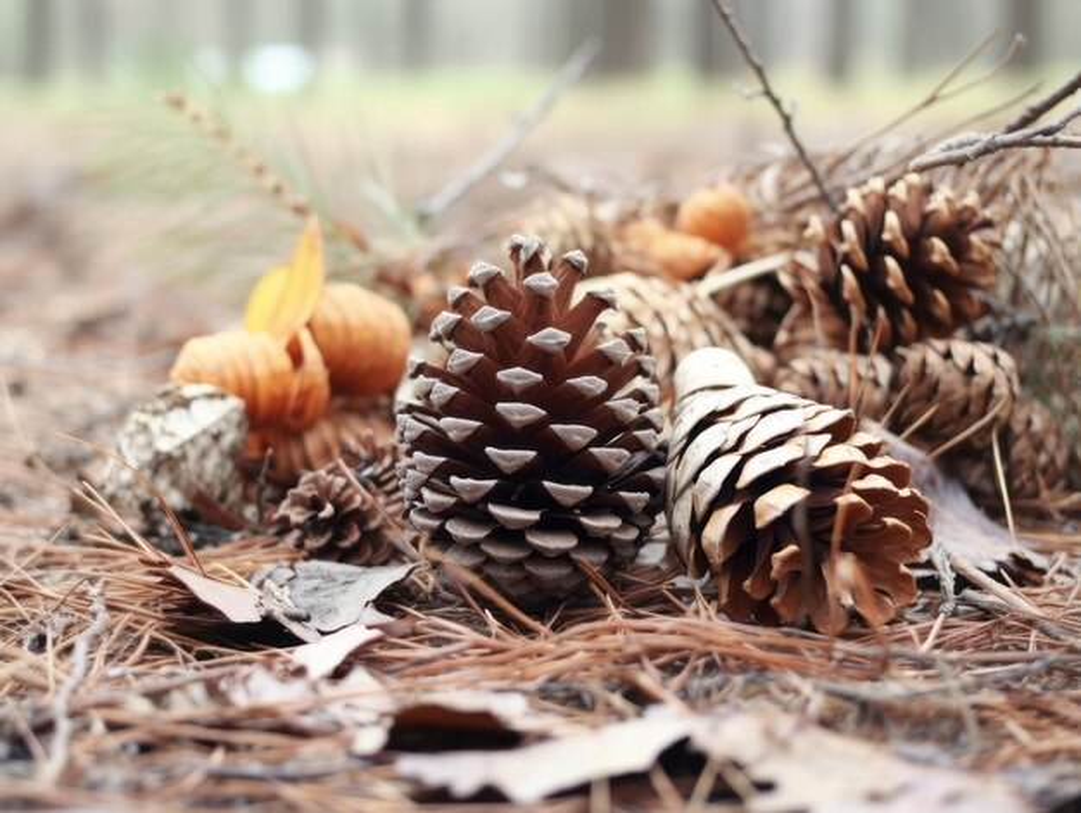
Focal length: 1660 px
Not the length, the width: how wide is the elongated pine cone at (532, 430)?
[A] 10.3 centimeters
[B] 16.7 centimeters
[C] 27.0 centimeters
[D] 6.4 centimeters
[D] 6.4 centimeters
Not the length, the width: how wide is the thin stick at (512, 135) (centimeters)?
0.7 centimeters
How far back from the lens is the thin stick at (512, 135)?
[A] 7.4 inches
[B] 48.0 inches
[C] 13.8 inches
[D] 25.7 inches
[D] 25.7 inches
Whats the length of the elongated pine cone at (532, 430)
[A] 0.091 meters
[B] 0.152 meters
[A] 0.091 meters
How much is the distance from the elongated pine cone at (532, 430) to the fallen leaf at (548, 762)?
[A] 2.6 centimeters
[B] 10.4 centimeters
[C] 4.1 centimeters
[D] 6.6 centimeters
[B] 10.4 centimeters
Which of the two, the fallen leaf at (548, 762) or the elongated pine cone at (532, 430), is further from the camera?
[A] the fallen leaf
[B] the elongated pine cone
[B] the elongated pine cone
